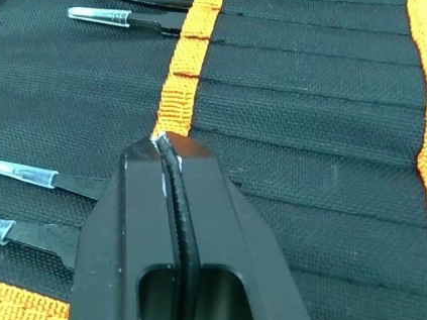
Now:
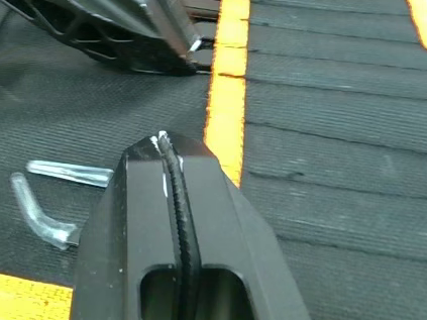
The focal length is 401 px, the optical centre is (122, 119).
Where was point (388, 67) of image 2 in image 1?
[359, 67]
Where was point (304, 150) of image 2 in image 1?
[247, 158]
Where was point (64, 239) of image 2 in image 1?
[3, 235]
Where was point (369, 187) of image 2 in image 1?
[306, 200]
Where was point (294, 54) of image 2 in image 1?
[260, 52]
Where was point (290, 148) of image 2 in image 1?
[232, 155]
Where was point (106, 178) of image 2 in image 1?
[50, 177]
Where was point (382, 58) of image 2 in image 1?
[355, 57]
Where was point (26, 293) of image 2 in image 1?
out of view
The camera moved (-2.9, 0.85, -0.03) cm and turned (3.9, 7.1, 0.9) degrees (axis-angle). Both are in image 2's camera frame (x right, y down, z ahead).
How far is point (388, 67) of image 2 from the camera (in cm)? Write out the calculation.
Same point in image 1: (359, 67)
Lens distortion: small
Corrected for the turn = (359, 67) rotated by (-3.9, -7.1, -0.9) degrees = (294, 94)
Shift in x = 294 − 388 = -94 px
Pixels from centre = 294 − 122 = 172 px
Depth = (focal length × move right − pixels from centre × move ahead) ÷ shift = (401 × (-2.9) − 172 × (-0.03)) ÷ (-94) = (-1162.9 − (-5.16)) ÷ (-94) = -1157.74 ÷ (-94) = 12.3 cm
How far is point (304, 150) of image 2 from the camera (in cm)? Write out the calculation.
Same point in image 1: (247, 158)
Lens distortion: small
Corrected for the turn = (247, 158) rotated by (-3.9, -7.1, -0.9) degrees = (196, 183)
Shift in x = 196 − 304 = -108 px
Pixels from centre = 196 − 122 = 74 px
Depth = (focal length × move right − pixels from centre × move ahead) ÷ shift = (401 × (-2.9) − 74 × (-0.03)) ÷ (-108) = (-1162.9 − (-2.22)) ÷ (-108) = -1160.68 ÷ (-108) = 10.7 cm
